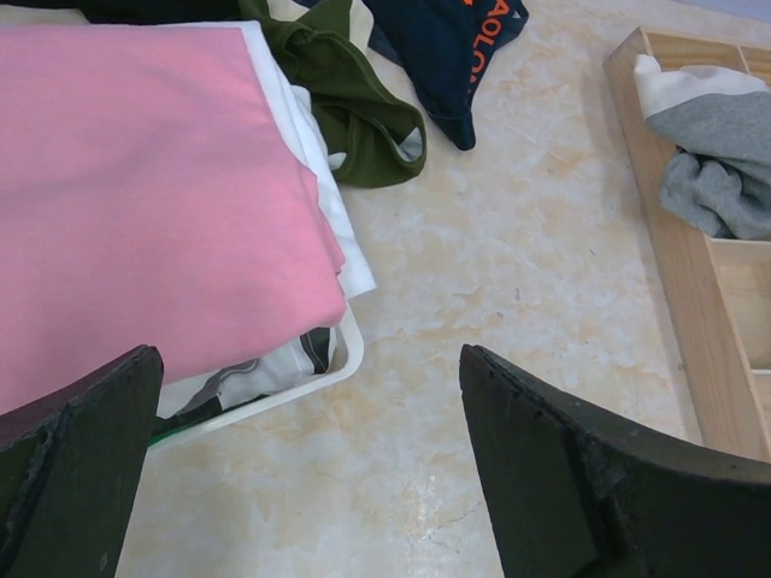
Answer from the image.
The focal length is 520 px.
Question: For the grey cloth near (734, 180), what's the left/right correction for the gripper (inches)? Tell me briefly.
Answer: Roughly 13.2in right.

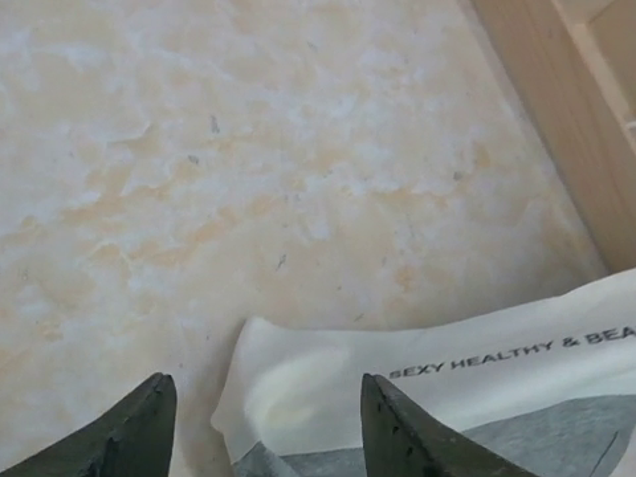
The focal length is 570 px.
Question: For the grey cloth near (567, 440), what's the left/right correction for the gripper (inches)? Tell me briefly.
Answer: Roughly 6.0in right.

